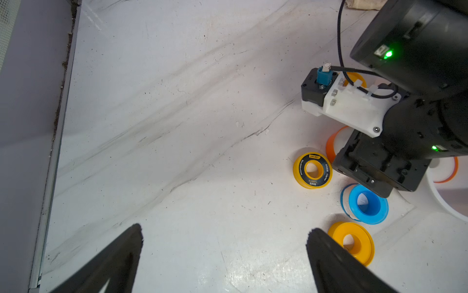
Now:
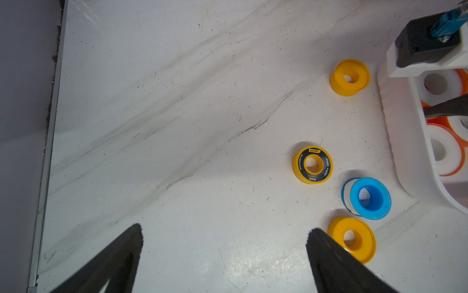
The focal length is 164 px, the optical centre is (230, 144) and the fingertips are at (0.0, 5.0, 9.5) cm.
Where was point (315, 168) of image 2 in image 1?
[315, 173]
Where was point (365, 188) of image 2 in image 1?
[363, 193]
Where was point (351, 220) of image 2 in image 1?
[350, 224]
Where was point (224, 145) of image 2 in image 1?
[227, 150]
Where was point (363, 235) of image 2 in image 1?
[362, 239]
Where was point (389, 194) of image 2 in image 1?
[386, 200]
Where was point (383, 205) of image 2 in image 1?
[381, 211]
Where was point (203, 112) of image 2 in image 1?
[207, 118]
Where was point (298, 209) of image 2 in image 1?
[299, 213]
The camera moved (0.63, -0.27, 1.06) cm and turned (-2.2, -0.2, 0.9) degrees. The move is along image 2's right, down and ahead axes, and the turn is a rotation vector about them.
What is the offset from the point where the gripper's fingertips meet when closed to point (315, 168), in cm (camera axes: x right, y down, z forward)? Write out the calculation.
Same point in image 1: (315, 173)
Lens distortion: small
With the camera's turn undone = (315, 173) rotated by (2.2, 0.2, -0.9) degrees = (316, 165)
Parallax in y = 165 - 168 = -3 px, too small to triangulate
Estimated depth ~ 26.4 cm
Right of the camera ~ 13.6 cm
Down from the camera ~ 3.6 cm
From the fingertips = (right, down, depth) - fingertips = (13.6, 3.6, 26.4) - (0.0, 5.0, 9.5) = (13.6, -1.4, 16.9) cm
Would the fingertips close on that exact spot? no
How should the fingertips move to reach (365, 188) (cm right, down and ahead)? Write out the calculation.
Same point in image 1: (363, 193)
Lens distortion: small
With the camera's turn undone = (363, 193) rotated by (2.2, 0.2, -0.9) degrees = (363, 184)
Parallax in y = 184 - 188 = -4 px, too small to triangulate
Estimated depth ~ 24.8 cm
Right of the camera ~ 20.5 cm
Down from the camera ~ 6.2 cm
From the fingertips = (right, down, depth) - fingertips = (20.5, 6.2, 24.8) - (0.0, 5.0, 9.5) = (20.5, 1.2, 15.3) cm
Would the fingertips close on that exact spot? no
